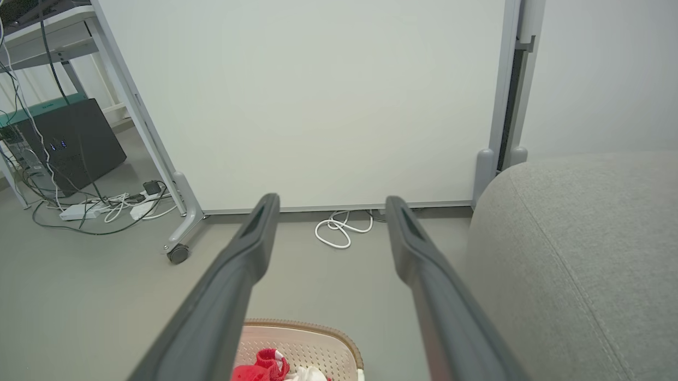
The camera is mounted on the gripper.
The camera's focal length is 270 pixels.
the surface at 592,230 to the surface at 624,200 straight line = 2.6 inches
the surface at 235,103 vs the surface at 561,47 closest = The surface at 561,47
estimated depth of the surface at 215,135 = 30.6 inches
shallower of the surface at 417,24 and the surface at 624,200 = The surface at 624,200
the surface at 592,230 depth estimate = 10.6 inches
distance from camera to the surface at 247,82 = 26.9 inches
